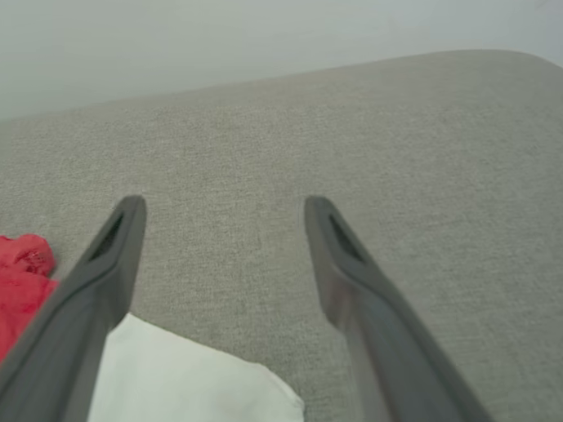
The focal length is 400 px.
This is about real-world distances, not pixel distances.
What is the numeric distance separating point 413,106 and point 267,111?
12.5 cm

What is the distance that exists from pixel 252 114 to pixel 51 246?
0.671ft

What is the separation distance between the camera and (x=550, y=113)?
1.138 ft

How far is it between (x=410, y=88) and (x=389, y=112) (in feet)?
0.17

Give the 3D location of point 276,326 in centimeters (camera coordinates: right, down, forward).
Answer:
(-0.3, 6.0, 21.5)

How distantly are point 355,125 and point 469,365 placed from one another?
0.650 feet

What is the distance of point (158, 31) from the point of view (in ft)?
1.69

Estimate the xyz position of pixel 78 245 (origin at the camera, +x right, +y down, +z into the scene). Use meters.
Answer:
(-0.136, 0.024, 0.253)

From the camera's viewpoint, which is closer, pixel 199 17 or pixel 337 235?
pixel 337 235

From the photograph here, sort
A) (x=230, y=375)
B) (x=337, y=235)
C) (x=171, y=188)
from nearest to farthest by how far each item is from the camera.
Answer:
(x=337, y=235)
(x=230, y=375)
(x=171, y=188)

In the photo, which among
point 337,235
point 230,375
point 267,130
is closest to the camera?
point 337,235

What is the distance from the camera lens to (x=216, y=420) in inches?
7.29

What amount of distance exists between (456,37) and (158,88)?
1.452ft

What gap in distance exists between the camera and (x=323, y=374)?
0.20m

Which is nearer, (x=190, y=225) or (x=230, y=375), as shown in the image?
(x=230, y=375)

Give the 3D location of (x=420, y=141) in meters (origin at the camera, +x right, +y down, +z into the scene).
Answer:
(0.104, -0.054, 0.318)

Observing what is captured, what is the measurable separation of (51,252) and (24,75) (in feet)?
1.40

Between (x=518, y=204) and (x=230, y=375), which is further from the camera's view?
(x=518, y=204)

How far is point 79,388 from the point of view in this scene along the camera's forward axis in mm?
63

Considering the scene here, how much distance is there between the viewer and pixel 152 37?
517mm

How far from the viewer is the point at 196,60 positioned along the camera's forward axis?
0.55m

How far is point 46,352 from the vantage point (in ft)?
0.20

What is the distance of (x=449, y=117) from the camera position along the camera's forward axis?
34.1 centimetres
